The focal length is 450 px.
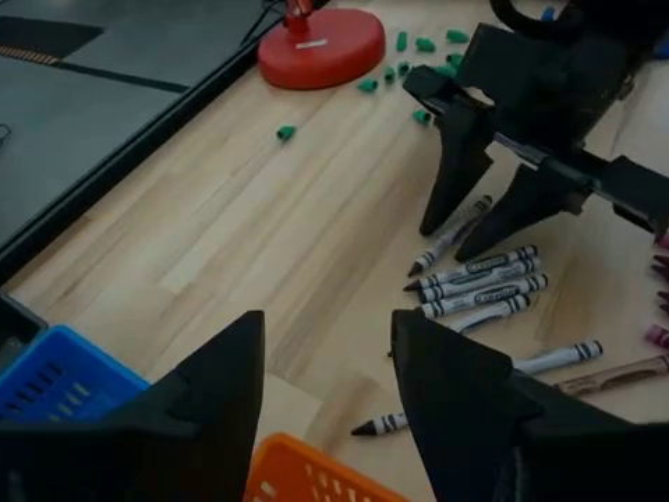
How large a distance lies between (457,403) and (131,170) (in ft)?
1.45

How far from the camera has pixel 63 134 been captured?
7.144ft

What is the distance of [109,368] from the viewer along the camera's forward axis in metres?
0.23

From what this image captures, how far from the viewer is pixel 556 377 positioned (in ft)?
0.84

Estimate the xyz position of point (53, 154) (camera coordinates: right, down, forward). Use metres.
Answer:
(-1.364, -0.472, 2.071)

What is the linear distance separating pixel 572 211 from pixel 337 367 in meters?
0.17

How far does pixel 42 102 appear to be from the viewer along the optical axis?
2448mm

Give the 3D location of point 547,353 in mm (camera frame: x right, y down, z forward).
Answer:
(118, 57, 262)

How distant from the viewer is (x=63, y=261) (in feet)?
1.20

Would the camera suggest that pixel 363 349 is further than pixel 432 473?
Yes

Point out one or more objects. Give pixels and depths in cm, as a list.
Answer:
- orange basket (305, 467): 19.4 cm

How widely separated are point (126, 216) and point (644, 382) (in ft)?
1.29

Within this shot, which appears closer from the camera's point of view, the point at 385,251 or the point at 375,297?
the point at 375,297

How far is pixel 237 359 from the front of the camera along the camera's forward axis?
76 mm

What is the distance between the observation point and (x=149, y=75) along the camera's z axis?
8.062ft

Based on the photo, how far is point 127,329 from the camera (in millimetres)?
312

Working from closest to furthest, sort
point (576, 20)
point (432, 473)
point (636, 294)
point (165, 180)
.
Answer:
1. point (432, 473)
2. point (576, 20)
3. point (636, 294)
4. point (165, 180)

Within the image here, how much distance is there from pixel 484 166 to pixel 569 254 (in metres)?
0.08
